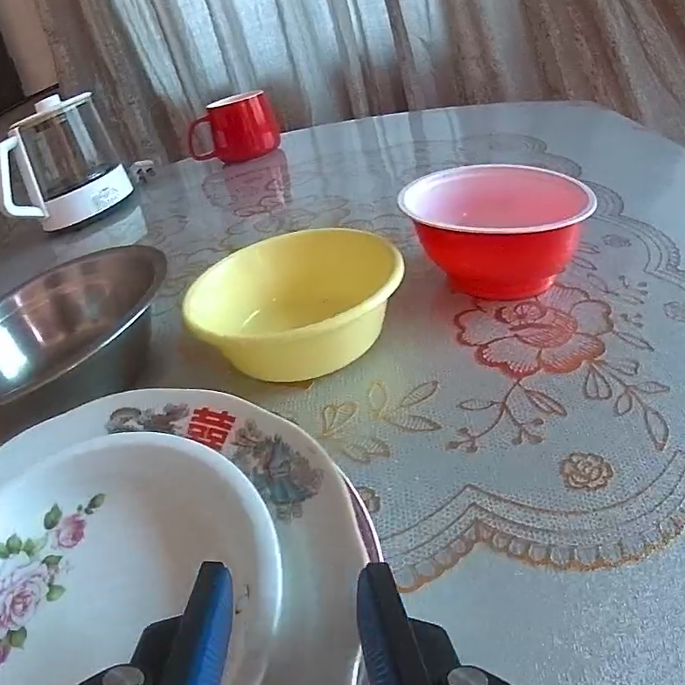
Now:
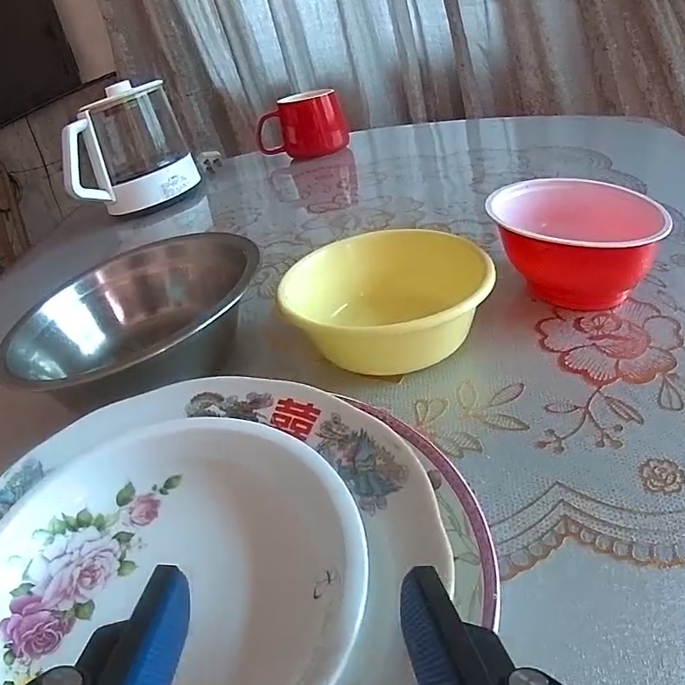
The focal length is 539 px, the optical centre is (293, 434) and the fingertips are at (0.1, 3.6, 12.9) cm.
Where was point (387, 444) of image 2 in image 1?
[301, 449]
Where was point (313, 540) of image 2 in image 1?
[230, 554]
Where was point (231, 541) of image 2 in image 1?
[152, 559]
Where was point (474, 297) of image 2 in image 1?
[378, 295]
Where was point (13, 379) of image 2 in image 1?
out of view
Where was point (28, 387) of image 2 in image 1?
out of view
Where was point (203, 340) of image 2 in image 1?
[109, 358]
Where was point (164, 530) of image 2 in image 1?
[89, 551]
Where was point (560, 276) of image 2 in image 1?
[478, 265]
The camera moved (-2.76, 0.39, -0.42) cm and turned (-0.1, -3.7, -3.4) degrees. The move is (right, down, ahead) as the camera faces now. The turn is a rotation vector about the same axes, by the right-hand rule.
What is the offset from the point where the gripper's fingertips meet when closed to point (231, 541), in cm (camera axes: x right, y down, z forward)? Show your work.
In image 1: (152, 559)
Lens distortion: too large to triangulate
Depth by eye ≈ 19.4 cm
Right of the camera = (x - centre x) · depth / focal length = (231 - 293) · 19.4 / 539 = -2.2 cm
Down from the camera = (y - centre y) · depth / focal length = (541 - 434) · 19.4 / 539 = 3.9 cm
From the fingertips = (right, down, depth) - fingertips = (-2.2, 3.9, 19.4) - (0.1, 3.6, 12.9) = (-2.3, 0.3, 6.5) cm
Between the fingers? no
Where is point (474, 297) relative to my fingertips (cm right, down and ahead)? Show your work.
In image 1: (378, 295)
Lens distortion: too large to triangulate
Depth by eye ≈ 23.5 cm
Right of the camera ≈ 8.4 cm
Down from the camera ≈ -6.4 cm
From the fingertips = (right, down, depth) - fingertips = (8.4, -6.4, 23.5) - (0.1, 3.6, 12.9) = (8.3, -10.0, 10.6) cm
Between the fingers? no
